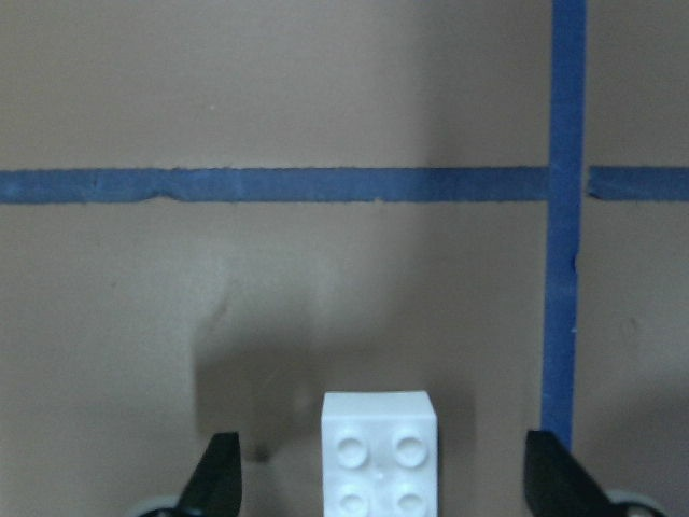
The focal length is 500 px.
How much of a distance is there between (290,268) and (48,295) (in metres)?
0.076

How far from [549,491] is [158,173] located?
14.1 cm

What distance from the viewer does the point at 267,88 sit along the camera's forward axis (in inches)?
5.89

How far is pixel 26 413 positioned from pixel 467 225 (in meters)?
0.153

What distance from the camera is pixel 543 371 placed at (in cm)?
15.7

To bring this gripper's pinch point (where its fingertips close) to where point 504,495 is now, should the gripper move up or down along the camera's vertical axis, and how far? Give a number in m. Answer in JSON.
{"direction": "down", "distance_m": 0.019}

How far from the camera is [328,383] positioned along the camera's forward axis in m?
0.159

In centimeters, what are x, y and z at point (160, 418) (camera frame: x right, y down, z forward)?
(-6.0, 5.1, 16.0)

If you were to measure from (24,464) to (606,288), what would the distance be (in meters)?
0.195

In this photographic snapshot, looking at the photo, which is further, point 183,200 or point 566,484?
point 183,200

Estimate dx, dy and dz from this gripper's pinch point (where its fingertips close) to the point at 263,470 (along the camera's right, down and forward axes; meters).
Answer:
(-0.040, 0.010, 0.002)

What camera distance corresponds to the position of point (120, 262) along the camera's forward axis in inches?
6.12

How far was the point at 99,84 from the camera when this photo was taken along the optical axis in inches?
5.90

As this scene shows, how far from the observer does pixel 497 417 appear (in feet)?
0.522

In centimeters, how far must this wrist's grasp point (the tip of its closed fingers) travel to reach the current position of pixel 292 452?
3.1

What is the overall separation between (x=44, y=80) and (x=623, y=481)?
220 millimetres

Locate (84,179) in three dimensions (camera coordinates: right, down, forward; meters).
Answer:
(-0.080, -0.025, 0.152)

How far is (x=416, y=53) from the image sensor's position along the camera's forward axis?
14.9 cm

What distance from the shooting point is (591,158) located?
151 millimetres

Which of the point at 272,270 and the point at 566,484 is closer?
the point at 566,484

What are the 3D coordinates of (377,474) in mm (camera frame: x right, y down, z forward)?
(9, 61, 142)

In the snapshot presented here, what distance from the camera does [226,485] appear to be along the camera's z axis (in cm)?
12.8

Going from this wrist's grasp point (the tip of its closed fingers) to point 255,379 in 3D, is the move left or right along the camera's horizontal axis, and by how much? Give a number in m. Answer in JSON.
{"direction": "left", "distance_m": 0.042}
